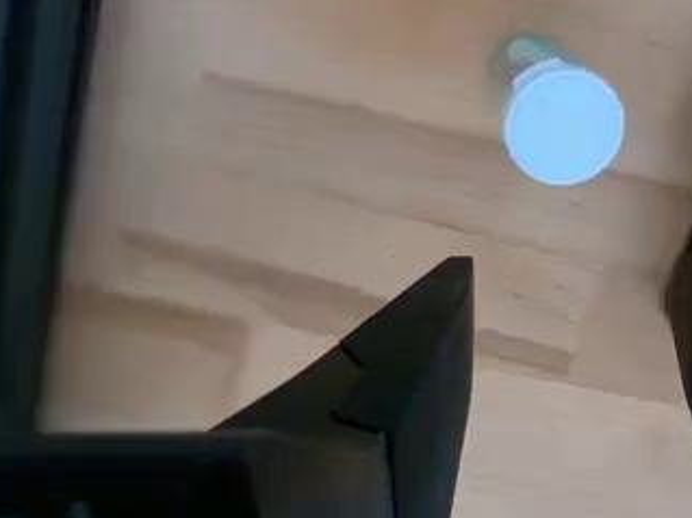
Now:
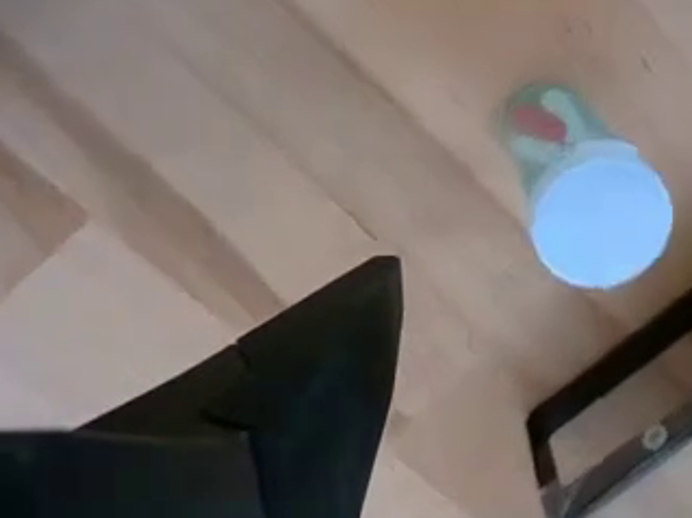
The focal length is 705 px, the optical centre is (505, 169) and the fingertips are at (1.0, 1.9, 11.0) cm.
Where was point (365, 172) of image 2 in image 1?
[424, 185]
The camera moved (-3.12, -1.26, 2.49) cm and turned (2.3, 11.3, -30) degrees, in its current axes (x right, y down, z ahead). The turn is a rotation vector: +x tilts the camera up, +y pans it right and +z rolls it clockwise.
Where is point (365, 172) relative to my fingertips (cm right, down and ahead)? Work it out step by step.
Match in image 1: (424, 185)
Lens distortion: small
With the camera's turn undone = (424, 185) rotated by (-2.3, -11.3, 30) degrees = (280, 132)
Disparity in x = 280 - 365 = -85 px
Pixels from centre = 280 - 505 = -225 px
Depth = (focal length · move right - pixels from centre · move ahead) / disparity = (705 · (-3.12) - (-225) · 2.49) / (-85) = (-2199.6 - (-560.25)) / (-85) = -1639.35 / (-85) = 19.3 cm
Right of the camera = (x - centre x) · depth / focal length = (365 - 505) · 19.3 / 705 = -3.8 cm
Down from the camera = (y - centre y) · depth / focal length = (172 - 169) · 19.3 / 705 = 0.1 cm
Offset = (right, down, depth) - fingertips = (-3.8, 0.1, 19.3) - (1.0, 1.9, 11.0) = (-4.8, -1.8, 8.3) cm
If I closed now, would that point be between the fingertips? no
